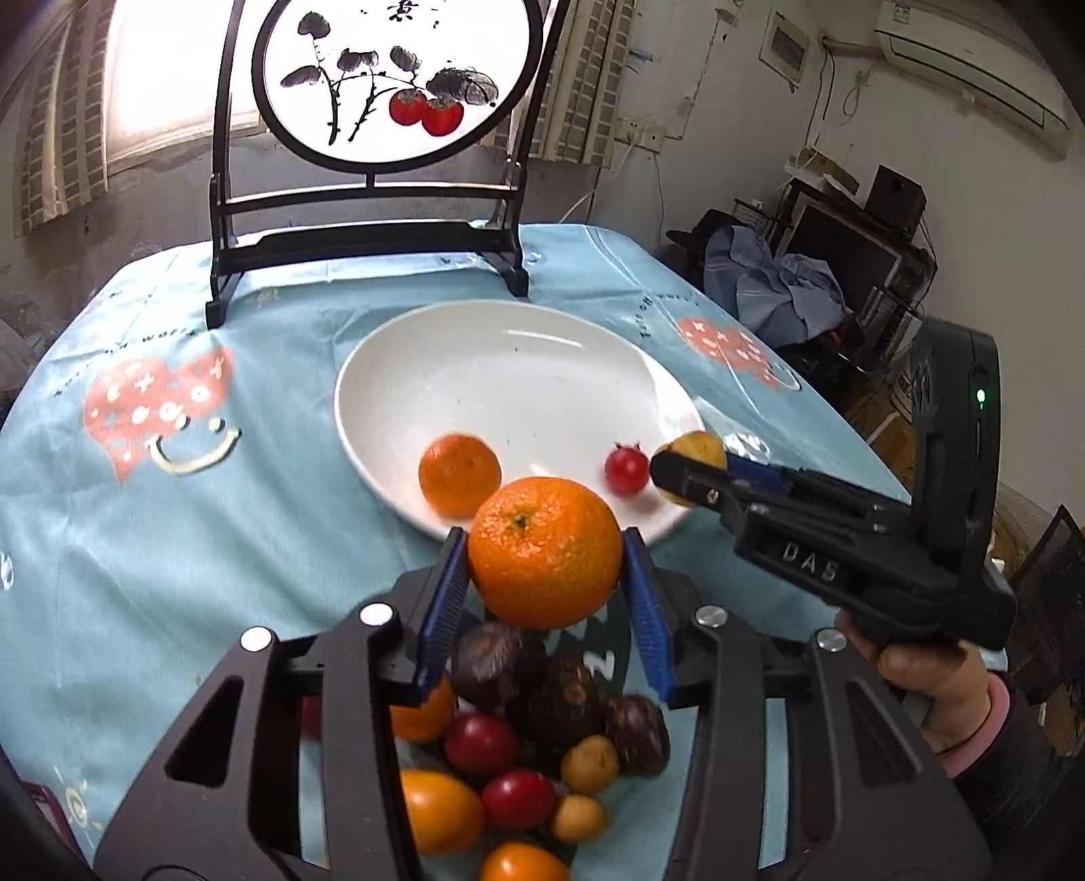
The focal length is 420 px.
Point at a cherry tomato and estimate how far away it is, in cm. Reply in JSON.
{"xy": [625, 470], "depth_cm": 25.0}
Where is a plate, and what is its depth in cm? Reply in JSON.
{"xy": [515, 381], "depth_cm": 33.0}
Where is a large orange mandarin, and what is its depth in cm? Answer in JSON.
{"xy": [546, 550], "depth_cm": 10.0}
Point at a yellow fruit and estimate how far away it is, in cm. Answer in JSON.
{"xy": [698, 450], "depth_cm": 19.0}
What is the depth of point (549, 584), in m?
0.10
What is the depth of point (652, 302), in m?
0.49
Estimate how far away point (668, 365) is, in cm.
38.8
